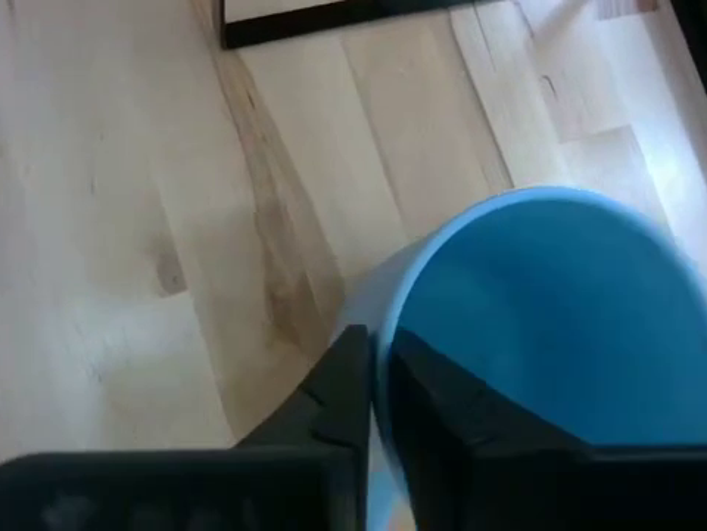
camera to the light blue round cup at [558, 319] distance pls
152 millimetres.
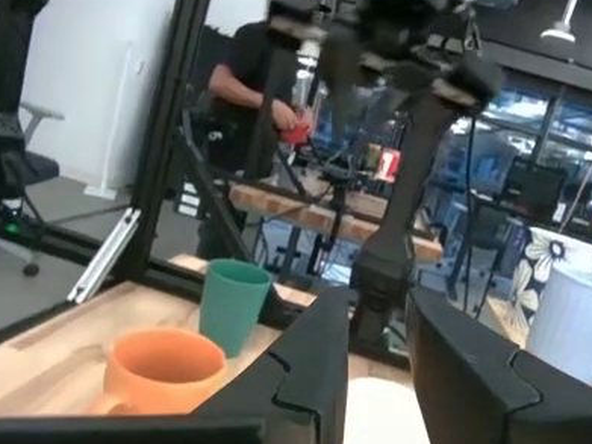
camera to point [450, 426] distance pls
79 millimetres.
